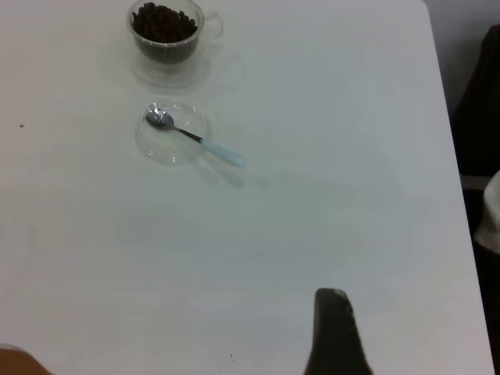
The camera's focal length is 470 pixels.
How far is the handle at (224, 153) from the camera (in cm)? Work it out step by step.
Actual size ≈ 5.7 cm
Endpoints: (201, 141), (244, 163)
Apparent size = √((244 − 201)² + (163 − 141)²) = 48 px
Distance from the camera = focal length × actual size / apparent size = 470 × 5.7 / 48 = 55.8 cm
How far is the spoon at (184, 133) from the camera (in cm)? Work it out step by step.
Actual size ≈ 12.4 cm
Endpoints: (149, 112), (238, 166)
Apparent size = √((238 − 149)² + (166 − 112)²) = 104 px
Distance from the camera = focal length × actual size / apparent size = 470 × 12.4 / 104 = 56.0 cm
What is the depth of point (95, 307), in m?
0.452
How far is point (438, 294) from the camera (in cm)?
49.2
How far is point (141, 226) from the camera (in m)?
0.498
